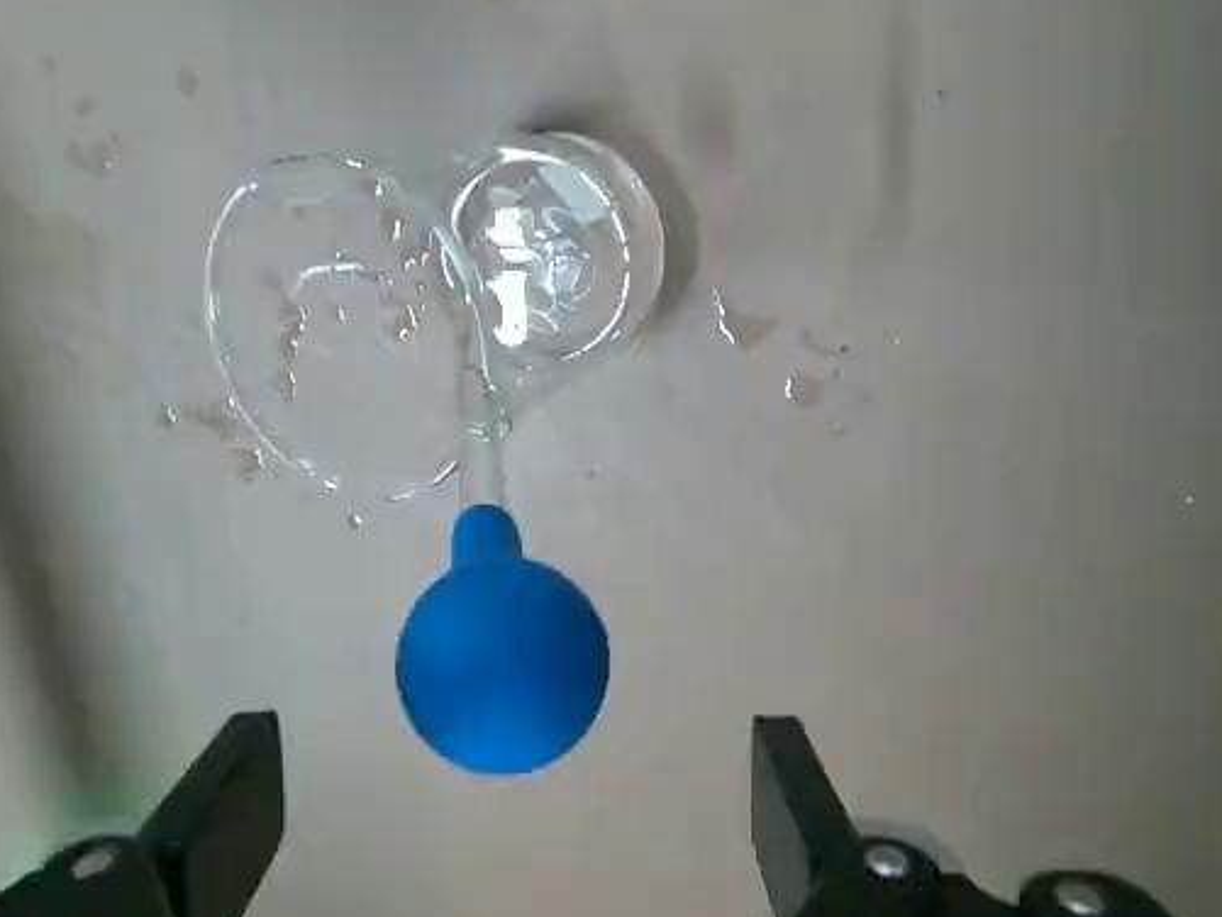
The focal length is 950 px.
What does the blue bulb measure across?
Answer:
Around 3.3 cm.
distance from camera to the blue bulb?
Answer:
Around 14.1 cm.
